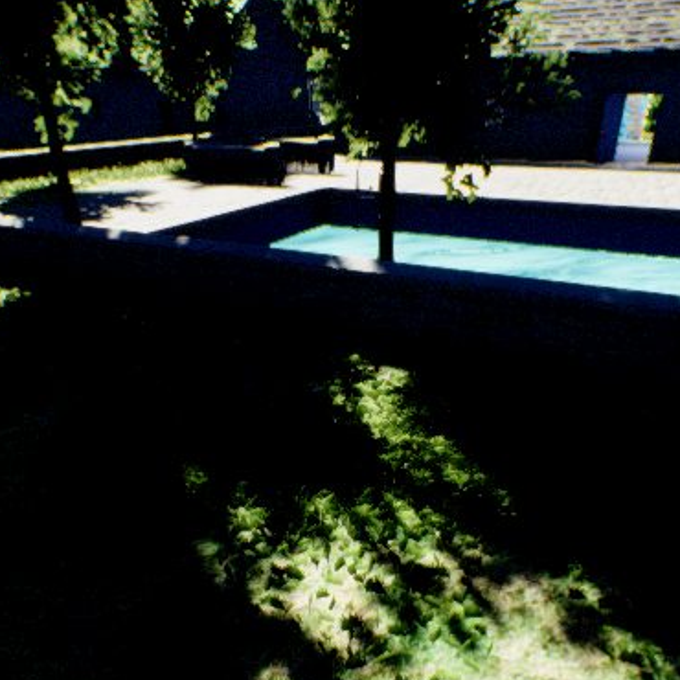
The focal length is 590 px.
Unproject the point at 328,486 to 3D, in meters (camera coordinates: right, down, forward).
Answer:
(-0.08, 1.02, 3.94)

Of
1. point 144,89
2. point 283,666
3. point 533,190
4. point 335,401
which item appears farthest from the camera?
point 144,89

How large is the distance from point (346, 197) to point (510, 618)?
15492 millimetres

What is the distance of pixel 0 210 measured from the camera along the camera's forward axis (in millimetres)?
14949

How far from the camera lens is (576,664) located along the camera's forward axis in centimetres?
258

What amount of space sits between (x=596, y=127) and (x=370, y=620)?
23.7m

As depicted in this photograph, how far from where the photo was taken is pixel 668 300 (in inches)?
197

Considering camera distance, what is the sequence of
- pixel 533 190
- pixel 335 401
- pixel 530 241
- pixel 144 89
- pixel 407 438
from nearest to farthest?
pixel 407 438 → pixel 335 401 → pixel 530 241 → pixel 533 190 → pixel 144 89

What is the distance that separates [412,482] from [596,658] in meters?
1.56

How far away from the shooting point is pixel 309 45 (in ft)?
21.5

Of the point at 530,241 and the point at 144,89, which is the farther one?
the point at 144,89

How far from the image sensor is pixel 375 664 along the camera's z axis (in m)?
2.58

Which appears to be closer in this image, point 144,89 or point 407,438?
point 407,438

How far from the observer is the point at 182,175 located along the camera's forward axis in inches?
839

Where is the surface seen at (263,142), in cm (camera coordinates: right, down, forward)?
(-269, -673, 2189)

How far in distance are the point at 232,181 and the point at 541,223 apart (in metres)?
9.53

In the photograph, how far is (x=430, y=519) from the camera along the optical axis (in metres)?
3.51

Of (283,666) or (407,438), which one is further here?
(407,438)

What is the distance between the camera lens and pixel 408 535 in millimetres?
3422

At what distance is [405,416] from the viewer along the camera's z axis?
15.6ft

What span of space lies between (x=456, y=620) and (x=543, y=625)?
44cm

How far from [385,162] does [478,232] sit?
9485 mm

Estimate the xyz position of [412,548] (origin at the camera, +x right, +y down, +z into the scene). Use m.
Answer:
(0.42, 1.21, 3.25)
